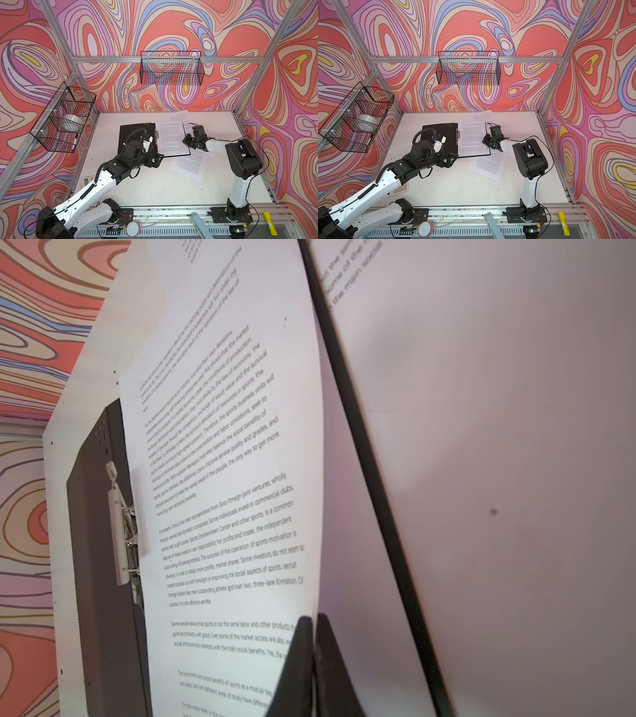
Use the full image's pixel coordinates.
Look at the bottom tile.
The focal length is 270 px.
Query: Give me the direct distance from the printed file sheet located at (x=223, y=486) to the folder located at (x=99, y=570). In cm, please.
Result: 25.0
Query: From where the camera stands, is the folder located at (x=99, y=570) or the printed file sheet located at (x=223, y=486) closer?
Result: printed file sheet
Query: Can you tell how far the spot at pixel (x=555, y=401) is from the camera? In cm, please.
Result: 7.2
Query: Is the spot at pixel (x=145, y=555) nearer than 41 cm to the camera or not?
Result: yes
